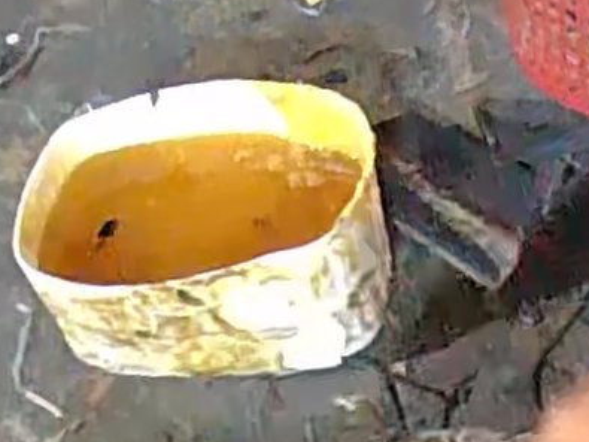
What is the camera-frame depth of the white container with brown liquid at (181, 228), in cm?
60.7
